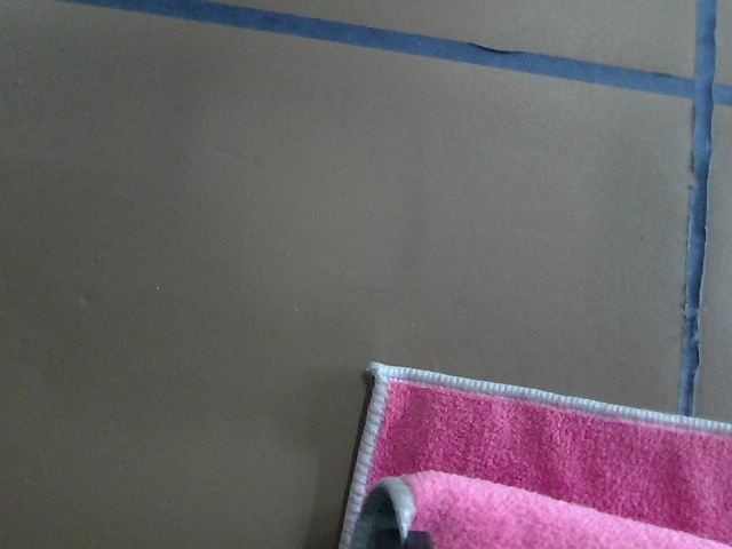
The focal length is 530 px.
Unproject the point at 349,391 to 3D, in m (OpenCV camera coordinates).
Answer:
(-0.007, 0.048, 0.223)

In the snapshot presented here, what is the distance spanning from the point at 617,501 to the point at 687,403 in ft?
0.175

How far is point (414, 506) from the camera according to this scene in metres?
0.163

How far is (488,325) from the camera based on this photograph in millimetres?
230

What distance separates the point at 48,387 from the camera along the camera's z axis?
0.218 meters

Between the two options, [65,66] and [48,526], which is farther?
[65,66]

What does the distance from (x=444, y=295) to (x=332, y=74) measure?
0.112 meters

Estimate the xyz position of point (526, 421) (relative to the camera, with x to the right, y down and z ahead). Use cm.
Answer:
(6.7, 6.0, 22.2)

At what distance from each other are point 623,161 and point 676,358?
9.1 cm

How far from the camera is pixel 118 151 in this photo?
0.232 m

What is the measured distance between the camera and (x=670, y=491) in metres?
0.222

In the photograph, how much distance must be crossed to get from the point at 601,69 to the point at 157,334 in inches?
9.22

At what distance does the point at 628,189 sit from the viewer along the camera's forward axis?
0.796 feet

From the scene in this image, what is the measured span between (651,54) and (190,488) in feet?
0.935

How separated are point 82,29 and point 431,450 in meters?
0.241

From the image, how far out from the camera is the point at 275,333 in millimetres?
225

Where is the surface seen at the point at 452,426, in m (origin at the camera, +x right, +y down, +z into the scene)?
(0.035, 0.061, 0.219)

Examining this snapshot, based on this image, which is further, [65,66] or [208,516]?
[65,66]

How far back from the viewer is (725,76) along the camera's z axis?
0.253 metres

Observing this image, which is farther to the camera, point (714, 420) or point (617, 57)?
point (617, 57)

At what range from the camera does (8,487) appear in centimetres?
21.2
